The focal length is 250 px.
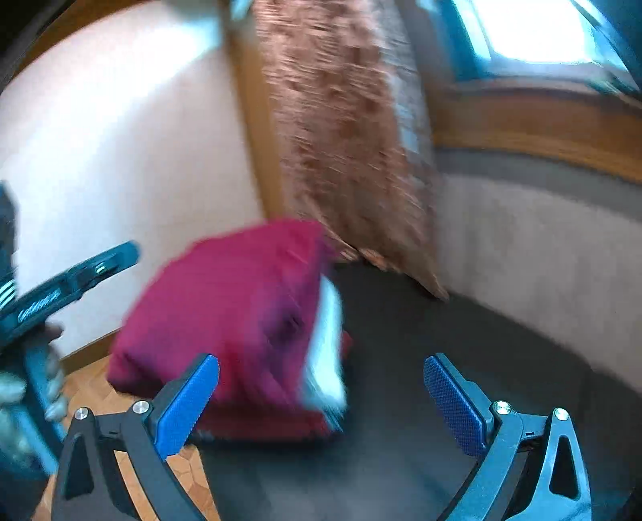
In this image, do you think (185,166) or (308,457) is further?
(185,166)

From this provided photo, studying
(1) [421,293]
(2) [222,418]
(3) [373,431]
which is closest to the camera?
(2) [222,418]

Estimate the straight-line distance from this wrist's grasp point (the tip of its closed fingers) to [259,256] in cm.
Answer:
14.6

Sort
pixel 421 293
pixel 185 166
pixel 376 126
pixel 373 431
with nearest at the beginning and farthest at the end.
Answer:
pixel 373 431, pixel 376 126, pixel 421 293, pixel 185 166

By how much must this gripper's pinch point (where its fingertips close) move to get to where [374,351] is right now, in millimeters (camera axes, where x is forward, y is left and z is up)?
(268, -87, -84)

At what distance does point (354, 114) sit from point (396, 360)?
43.5cm

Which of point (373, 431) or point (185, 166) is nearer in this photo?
point (373, 431)

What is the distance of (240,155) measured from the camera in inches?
51.95

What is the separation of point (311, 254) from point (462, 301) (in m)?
0.381

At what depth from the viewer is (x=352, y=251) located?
2.088 ft

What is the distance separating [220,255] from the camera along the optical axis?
261 mm

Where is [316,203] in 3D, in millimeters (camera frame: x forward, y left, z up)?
(598, 12, 190)

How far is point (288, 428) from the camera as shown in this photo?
21.6 centimetres

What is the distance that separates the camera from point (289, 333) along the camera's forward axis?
194 millimetres

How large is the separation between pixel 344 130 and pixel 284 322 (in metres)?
0.398

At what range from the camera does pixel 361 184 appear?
463 millimetres

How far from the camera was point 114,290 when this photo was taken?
3.832 feet

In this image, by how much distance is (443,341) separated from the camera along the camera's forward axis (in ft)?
1.250

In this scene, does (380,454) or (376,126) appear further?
(376,126)

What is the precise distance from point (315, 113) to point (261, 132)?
2.734 ft

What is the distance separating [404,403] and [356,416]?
70 millimetres

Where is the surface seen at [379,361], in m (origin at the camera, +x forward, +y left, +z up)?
(0.376, -0.093, -0.132)

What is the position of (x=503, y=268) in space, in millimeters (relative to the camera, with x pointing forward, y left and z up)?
(382, -351, 21)

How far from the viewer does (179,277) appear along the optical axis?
9.20 inches

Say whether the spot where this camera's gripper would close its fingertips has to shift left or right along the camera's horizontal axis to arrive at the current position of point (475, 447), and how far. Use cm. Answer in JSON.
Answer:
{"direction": "right", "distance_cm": 4.9}

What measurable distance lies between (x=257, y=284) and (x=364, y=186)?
13.78 inches

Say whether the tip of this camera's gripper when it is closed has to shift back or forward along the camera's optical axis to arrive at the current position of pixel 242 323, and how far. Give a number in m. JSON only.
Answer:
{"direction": "forward", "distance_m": 0.040}
